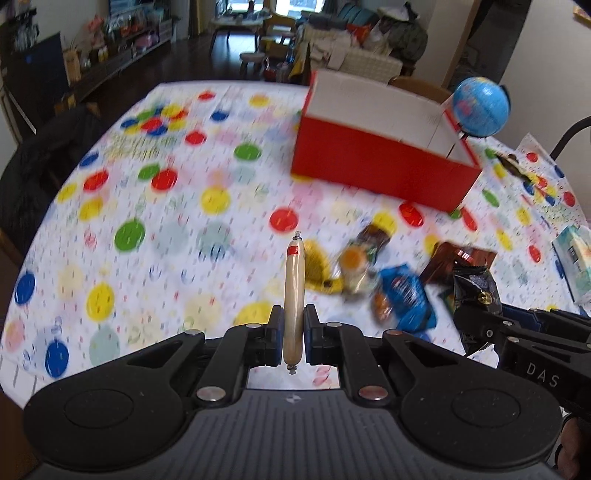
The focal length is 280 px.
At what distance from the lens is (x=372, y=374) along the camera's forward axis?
0.067m

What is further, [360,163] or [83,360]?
[360,163]

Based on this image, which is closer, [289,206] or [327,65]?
[289,206]

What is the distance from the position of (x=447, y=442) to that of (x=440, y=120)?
1.960 ft

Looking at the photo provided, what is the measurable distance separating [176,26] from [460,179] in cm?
485.1

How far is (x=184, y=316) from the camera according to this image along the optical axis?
0.872ft

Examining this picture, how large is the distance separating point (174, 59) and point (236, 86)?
316.0 centimetres

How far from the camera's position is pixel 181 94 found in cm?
54.9

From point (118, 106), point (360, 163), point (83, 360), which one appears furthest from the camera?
point (118, 106)

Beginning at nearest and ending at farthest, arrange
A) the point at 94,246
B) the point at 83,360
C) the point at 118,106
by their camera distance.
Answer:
the point at 83,360, the point at 94,246, the point at 118,106

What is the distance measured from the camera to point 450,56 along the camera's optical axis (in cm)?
157.8

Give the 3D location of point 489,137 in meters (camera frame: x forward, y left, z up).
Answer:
(0.674, -0.634, 0.347)

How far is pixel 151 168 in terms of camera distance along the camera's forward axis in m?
0.387

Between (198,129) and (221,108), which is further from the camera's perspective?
(221,108)

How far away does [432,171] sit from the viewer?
355 millimetres

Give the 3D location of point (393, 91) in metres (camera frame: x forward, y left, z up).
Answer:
(0.458, -0.199, 0.305)

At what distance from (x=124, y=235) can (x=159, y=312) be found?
0.123 metres

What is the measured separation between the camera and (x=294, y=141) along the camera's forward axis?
1.542 feet

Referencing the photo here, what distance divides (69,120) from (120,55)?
109.40 inches

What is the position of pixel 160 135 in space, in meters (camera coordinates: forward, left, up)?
(0.443, 0.246, 0.205)

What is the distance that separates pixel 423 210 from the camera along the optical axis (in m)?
0.412

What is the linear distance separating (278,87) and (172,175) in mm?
405

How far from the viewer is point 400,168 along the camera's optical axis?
0.363 meters
